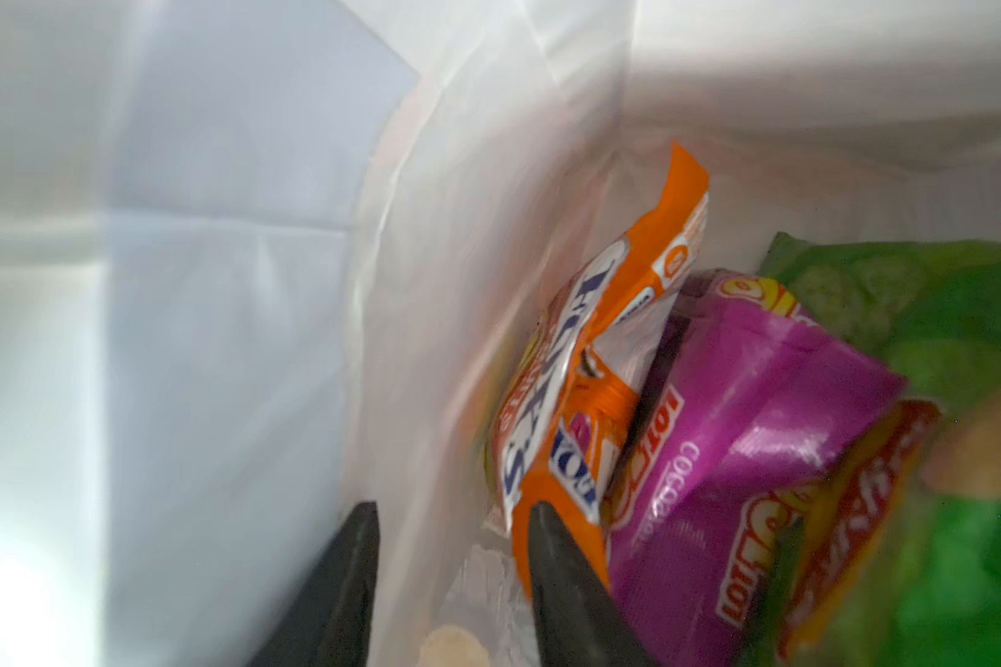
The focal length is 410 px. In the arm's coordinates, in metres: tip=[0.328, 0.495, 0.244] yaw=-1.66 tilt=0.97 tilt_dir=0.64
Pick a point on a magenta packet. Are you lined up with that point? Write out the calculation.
Magenta packet: pixel (770, 394)
Where the gripper would land if lowered vertically: (510, 500)
Gap right in the image ≈ 0.054 m
Gap up in the image ≈ 0.026 m
Image right, in the arm's axes = (cos(yaw), sin(yaw)) = (cos(-1.66), sin(-1.66)) = (-0.089, -0.996)
Image up, in the arm's axes = (-sin(yaw), cos(yaw)) = (0.996, -0.089)
Move = gap right * image right + gap up * image up = 0.054 * (-0.089, -0.996) + 0.026 * (0.996, -0.089) = (0.021, -0.056) m
Goal = tip + move = (0.328, 0.495) + (0.021, -0.056) = (0.349, 0.439) m
Distance to move = sqrt(0.021^2 + (-0.056)^2) = 0.060 m
Lined up (within 0.02 m)? 0.060 >= 0.02, so no
